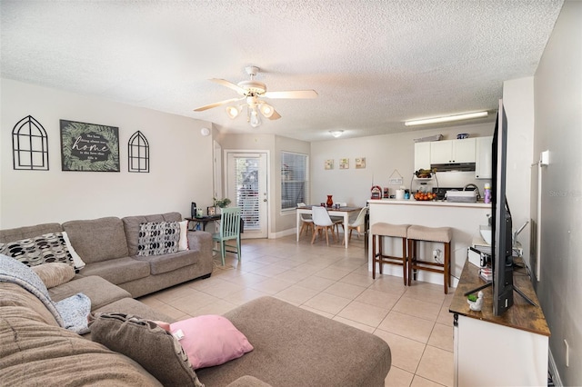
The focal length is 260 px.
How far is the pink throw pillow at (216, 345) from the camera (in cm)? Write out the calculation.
Edges: (187, 359), (245, 336)
Actual size ≈ 29.7 cm
Apparent size = √((245 - 187)² + (359 - 336)²) = 62 px
Depth = focal length · actual size / apparent size = 260 · 29.7 / 62 = 124.5 cm
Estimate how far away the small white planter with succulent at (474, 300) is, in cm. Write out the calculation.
Edges: (479, 290), (479, 311)
Actual size ≈ 11.7 cm
Apparent size = 311 - 290 = 21 px
Depth = focal length · actual size / apparent size = 260 · 11.7 / 21 = 144.9 cm
